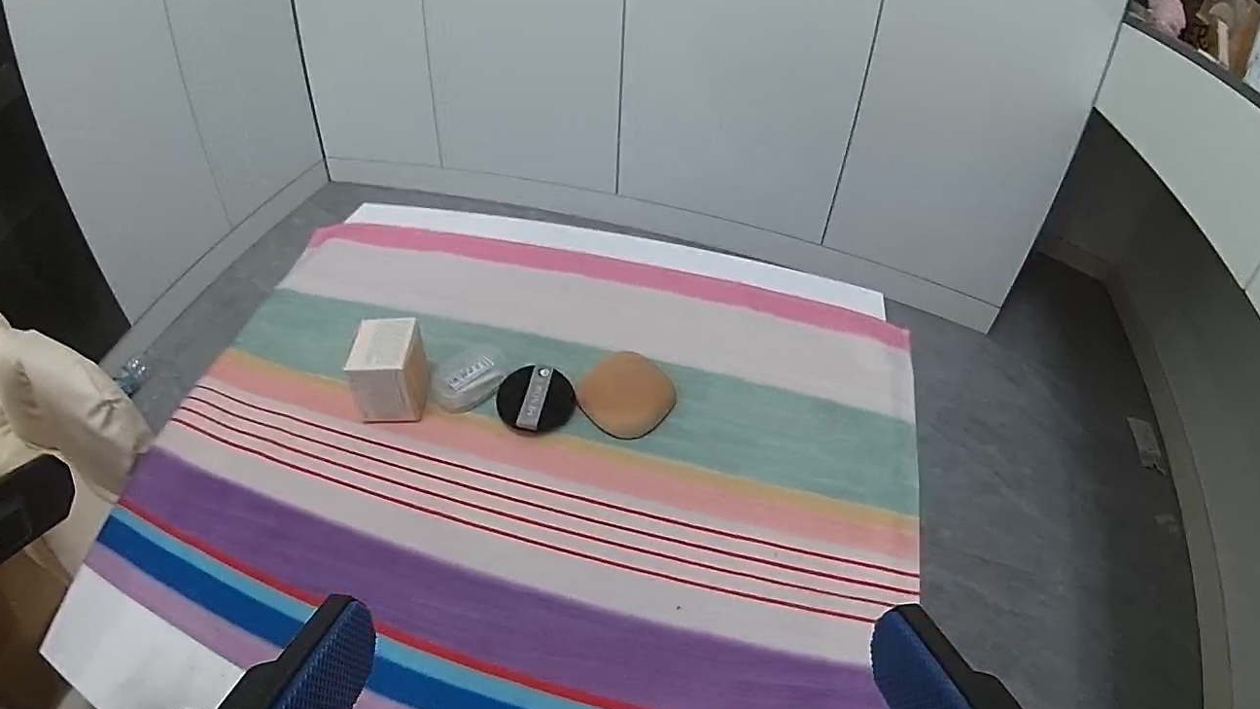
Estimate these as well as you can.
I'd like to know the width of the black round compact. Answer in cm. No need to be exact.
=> 5cm
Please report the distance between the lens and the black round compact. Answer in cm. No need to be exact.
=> 39cm
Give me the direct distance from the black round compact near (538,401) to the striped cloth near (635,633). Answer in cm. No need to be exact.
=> 17cm
